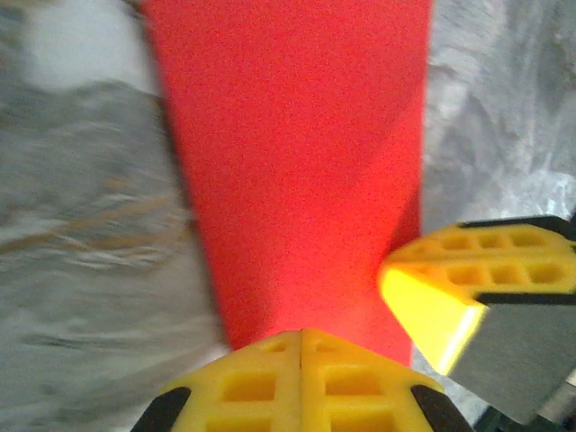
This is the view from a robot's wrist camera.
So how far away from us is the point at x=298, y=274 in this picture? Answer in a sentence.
The point at x=298, y=274 has a depth from the camera of 11.0 centimeters.
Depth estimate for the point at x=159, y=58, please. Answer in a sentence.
The z-distance from the camera to the point at x=159, y=58 is 6.7 centimeters.
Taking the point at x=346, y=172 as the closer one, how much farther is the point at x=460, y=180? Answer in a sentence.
The front-to-back separation from the point at x=346, y=172 back to the point at x=460, y=180 is 5.8 centimeters.
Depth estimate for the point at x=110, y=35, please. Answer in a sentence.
The point at x=110, y=35 lies at roughly 6.1 centimeters from the camera.
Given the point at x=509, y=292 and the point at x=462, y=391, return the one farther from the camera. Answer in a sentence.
Of the pair the point at x=509, y=292 and the point at x=462, y=391, the one farther out is the point at x=462, y=391.
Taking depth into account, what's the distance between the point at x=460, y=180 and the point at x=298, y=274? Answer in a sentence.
In the real scene, the point at x=460, y=180 and the point at x=298, y=274 are separated by 10.6 centimeters, point to point.
